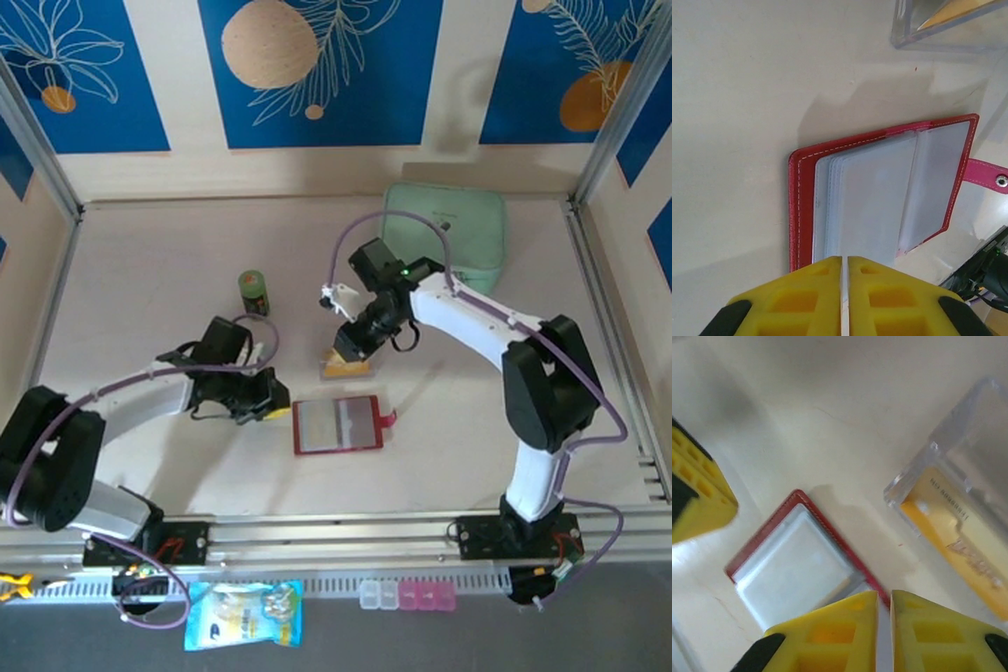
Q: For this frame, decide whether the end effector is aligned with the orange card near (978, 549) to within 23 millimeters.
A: No
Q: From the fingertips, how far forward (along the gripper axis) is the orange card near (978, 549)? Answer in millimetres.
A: 39 millimeters
